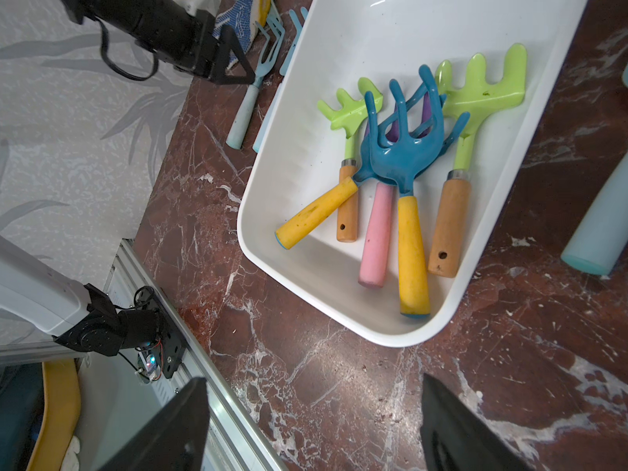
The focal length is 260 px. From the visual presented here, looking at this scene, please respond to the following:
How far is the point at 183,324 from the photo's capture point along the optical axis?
46.9cm

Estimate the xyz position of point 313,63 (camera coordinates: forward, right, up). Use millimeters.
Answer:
(325, -1, 196)

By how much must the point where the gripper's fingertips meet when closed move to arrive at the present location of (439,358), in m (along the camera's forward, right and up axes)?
(0.142, 0.112, -0.051)

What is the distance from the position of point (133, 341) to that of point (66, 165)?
40.7cm

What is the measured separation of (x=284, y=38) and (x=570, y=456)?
57.1cm

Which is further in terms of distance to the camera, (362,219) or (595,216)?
(362,219)

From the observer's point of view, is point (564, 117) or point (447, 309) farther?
point (564, 117)

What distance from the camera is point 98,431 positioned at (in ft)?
1.87

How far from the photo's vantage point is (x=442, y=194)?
0.24 meters

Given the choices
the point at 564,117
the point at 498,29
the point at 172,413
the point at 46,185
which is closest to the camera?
the point at 172,413

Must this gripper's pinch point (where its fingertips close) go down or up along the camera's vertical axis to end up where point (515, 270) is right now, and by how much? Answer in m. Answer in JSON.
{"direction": "up", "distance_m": 0.025}

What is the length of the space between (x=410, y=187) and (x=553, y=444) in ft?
0.68

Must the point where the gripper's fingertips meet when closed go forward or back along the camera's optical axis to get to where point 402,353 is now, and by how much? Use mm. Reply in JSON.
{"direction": "forward", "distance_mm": 160}

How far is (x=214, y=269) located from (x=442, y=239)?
0.36 m

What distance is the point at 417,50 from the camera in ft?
0.98

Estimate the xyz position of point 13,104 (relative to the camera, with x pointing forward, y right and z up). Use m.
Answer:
(0.492, -0.566, 0.230)

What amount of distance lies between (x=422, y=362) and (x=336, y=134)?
0.860 feet

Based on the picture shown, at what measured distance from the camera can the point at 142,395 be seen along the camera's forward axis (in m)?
0.50

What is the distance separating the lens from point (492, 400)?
0.21 meters

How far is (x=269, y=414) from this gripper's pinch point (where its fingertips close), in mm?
287

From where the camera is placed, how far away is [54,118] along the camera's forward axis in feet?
1.75

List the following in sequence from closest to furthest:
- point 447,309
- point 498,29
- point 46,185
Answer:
point 447,309 → point 498,29 → point 46,185

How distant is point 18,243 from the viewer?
21.97 inches

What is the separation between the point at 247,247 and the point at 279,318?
0.346 feet

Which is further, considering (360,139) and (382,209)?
(360,139)

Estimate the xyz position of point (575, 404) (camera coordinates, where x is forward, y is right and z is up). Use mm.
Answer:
(185, 182, -109)

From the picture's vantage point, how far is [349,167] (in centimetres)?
30.0
